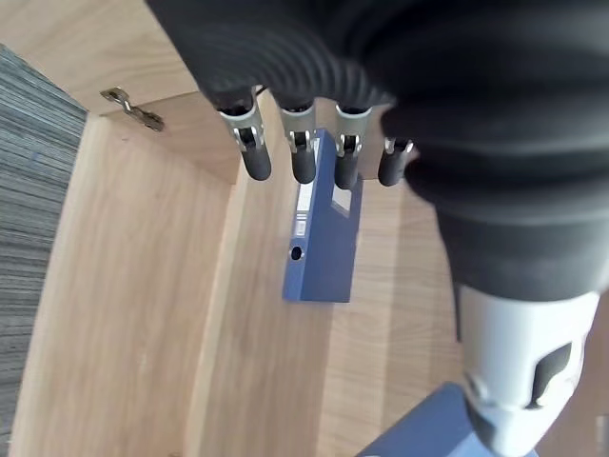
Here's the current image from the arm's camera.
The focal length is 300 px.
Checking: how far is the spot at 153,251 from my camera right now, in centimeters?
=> 55 cm
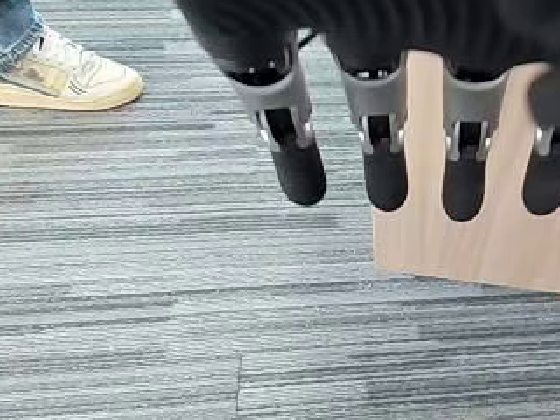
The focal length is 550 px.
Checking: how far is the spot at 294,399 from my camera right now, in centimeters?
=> 58 cm
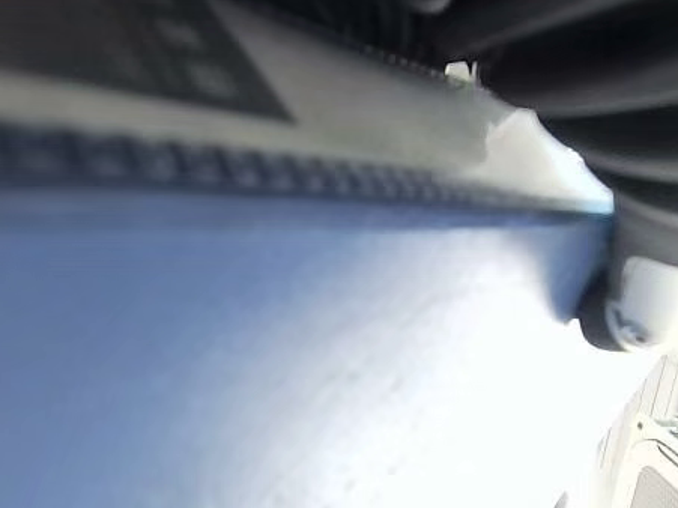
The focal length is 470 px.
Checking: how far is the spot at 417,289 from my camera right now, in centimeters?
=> 7 cm
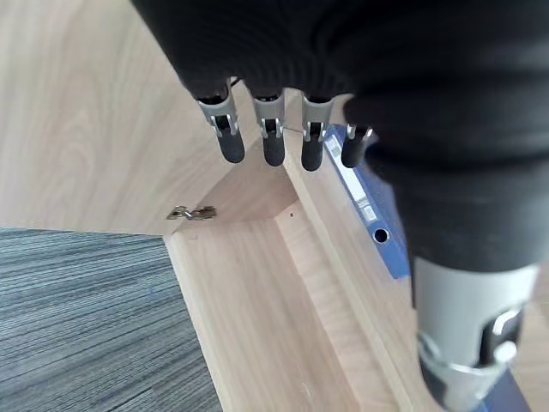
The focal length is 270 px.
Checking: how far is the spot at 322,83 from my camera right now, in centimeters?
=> 8 cm
